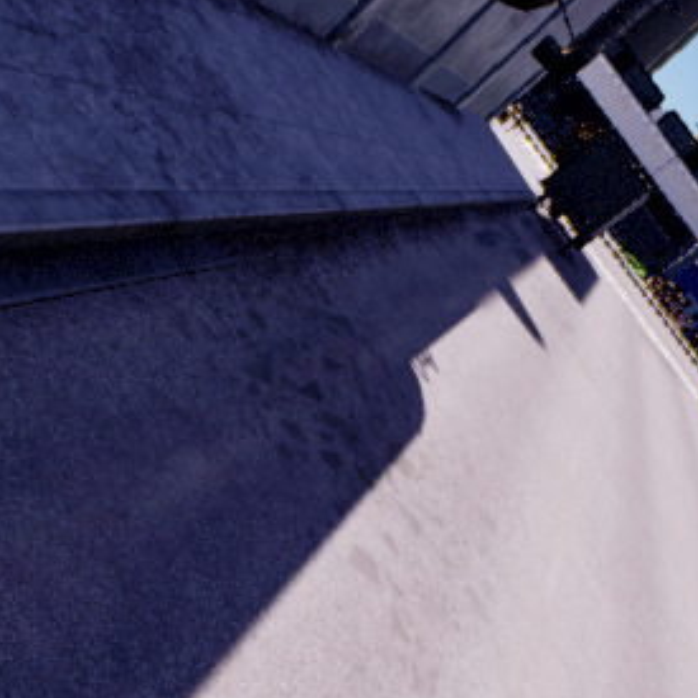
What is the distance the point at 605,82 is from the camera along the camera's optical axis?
276 ft

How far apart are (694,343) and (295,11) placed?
63.6 metres

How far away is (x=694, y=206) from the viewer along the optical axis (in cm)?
8309

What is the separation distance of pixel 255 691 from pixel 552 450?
10.6 meters

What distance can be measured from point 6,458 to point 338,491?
3.53 m

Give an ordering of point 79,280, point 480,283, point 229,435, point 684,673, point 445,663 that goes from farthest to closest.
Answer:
point 480,283 > point 684,673 > point 445,663 > point 229,435 > point 79,280

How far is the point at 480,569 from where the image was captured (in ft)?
28.9

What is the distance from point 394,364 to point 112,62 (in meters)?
4.80

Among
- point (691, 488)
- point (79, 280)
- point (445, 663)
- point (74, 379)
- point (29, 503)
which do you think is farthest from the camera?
point (691, 488)

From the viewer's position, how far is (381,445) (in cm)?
878

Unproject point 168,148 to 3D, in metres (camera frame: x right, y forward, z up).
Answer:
(-1.85, 8.47, 1.94)

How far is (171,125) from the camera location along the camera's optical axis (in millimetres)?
8916

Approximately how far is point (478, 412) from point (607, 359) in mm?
17001

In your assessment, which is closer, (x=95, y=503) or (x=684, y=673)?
(x=95, y=503)

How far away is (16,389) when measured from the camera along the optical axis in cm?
486

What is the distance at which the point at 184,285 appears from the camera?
7.48 m

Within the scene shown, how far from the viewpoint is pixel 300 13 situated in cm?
1805

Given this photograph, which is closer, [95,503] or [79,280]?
[95,503]

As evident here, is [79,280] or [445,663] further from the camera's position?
[445,663]

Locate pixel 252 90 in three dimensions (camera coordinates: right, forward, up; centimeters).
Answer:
(-145, 1233, 359)

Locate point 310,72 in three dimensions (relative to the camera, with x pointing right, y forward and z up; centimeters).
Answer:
(-81, 1640, 505)

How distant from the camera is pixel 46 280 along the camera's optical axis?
18.8 feet

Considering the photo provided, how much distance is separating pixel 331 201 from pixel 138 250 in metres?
5.23
